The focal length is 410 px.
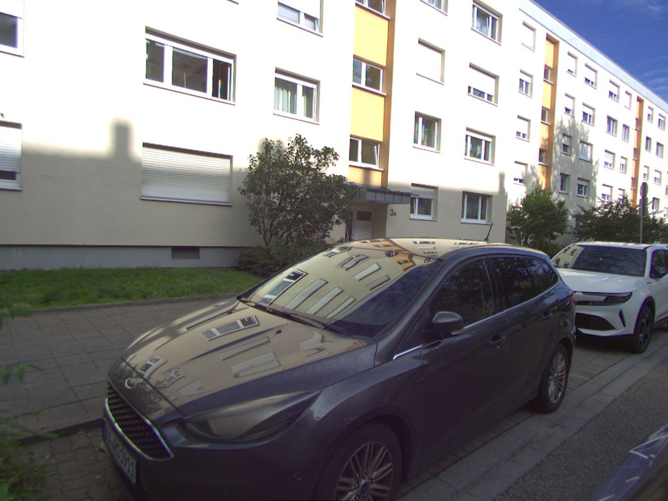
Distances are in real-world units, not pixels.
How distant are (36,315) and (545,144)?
103 ft

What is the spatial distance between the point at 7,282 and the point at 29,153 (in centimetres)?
326

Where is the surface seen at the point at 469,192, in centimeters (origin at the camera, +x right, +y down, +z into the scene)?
(619, -257, 1948)

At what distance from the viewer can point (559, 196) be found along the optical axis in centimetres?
2487

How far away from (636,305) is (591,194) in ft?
108

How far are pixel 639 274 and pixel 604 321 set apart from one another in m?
1.08

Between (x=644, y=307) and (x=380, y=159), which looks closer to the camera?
(x=644, y=307)

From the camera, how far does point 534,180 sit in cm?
2803

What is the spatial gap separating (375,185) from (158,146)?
811cm

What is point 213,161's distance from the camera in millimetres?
11488

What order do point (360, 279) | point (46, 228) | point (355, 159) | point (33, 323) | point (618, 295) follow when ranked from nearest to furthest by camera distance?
1. point (360, 279)
2. point (33, 323)
3. point (618, 295)
4. point (46, 228)
5. point (355, 159)

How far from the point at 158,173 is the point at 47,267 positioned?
3.40 metres

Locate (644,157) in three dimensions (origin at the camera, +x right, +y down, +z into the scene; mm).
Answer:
(29615, -8560, 41365)

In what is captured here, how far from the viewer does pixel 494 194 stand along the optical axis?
20.5m

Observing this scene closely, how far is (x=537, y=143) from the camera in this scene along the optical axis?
27.9m

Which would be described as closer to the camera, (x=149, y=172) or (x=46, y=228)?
(x=46, y=228)

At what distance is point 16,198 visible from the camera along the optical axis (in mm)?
8542

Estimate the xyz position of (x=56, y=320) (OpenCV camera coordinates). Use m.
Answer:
(-3.71, 0.90, 5.35)

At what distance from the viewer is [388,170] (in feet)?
51.9

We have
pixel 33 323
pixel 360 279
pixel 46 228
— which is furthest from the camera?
pixel 46 228

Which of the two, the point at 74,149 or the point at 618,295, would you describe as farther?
the point at 74,149

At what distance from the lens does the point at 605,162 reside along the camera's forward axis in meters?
35.3

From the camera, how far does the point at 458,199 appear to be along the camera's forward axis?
1862cm
